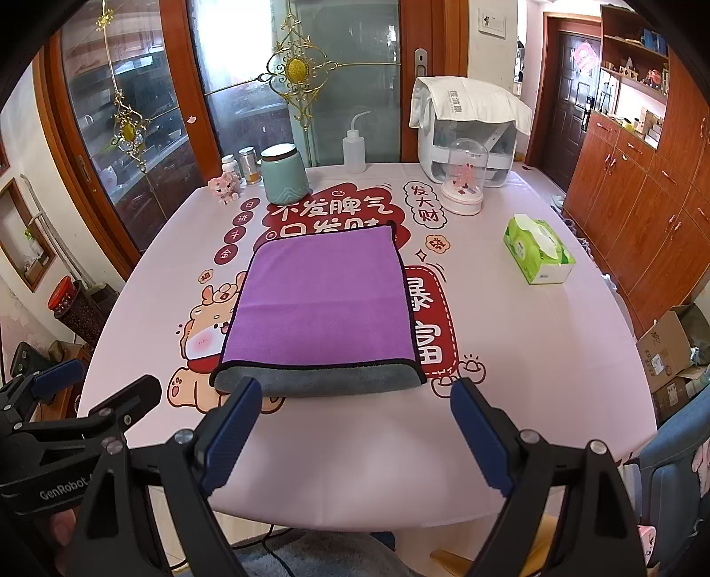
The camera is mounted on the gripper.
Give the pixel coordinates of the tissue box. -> 538,255
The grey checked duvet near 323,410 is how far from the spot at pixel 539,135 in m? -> not found
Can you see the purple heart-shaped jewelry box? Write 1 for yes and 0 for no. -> 0
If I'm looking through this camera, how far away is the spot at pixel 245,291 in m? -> 0.455 metres
